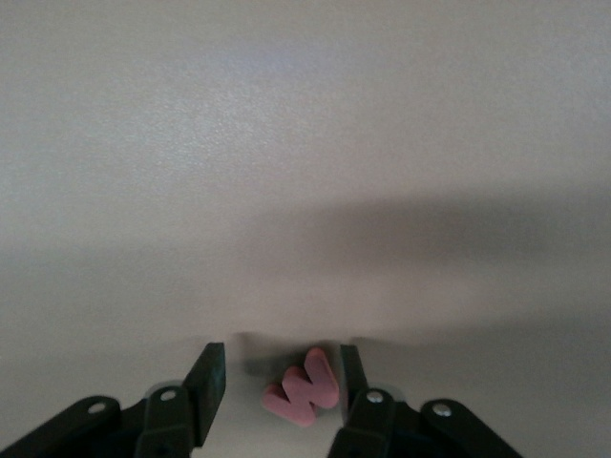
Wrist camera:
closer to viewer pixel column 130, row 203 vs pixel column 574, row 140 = pixel column 574, row 140
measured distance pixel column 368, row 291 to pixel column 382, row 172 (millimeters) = 51
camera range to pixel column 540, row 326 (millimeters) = 153
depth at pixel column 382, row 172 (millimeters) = 152
